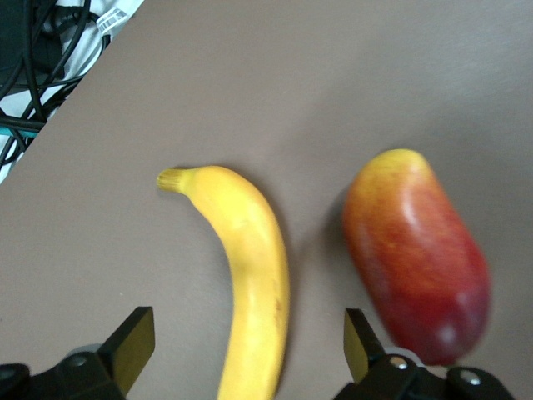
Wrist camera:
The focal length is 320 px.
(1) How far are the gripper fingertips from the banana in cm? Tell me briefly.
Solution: 4.1 cm in a straight line.
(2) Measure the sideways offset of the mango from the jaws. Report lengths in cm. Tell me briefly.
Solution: From here, 8.4 cm to the right.
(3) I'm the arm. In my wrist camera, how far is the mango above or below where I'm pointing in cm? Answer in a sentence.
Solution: I'd say 3.7 cm up.
